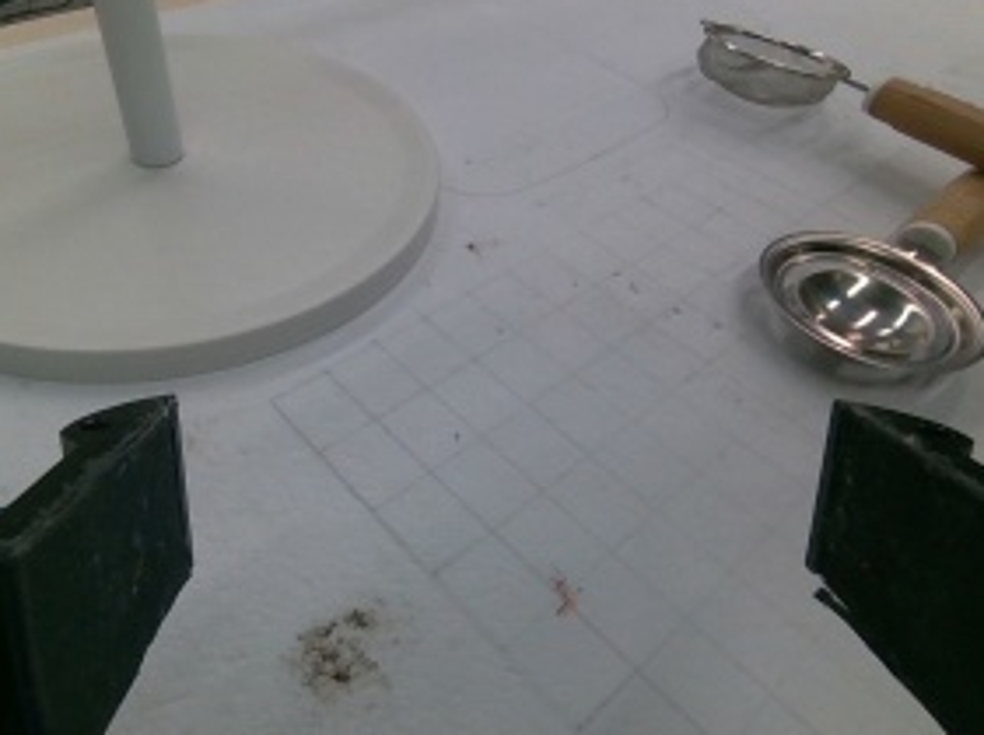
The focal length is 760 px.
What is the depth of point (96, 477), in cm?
7.6
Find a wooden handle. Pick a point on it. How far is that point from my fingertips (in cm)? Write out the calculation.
Where the fingertips would meet: pixel (489, 448), depth: about 11.4 cm
Wooden handle: pixel (947, 229), depth: about 26.9 cm
Forward = object depth - fingertip depth = 26.9 - 11.4 = 15.5 cm
Right of the fingertips: about 17.7 cm
Down from the fingertips: about -6.8 cm
Total distance = sqrt(forward^2 + right^2 + down^2) = sqrt(15.5^2 + 17.7^2 + (-6.8)^2) = 24.5 cm
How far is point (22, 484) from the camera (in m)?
0.193
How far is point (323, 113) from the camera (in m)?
0.310
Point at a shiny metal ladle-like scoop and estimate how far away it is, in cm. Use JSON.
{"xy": [870, 299], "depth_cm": 25.4}
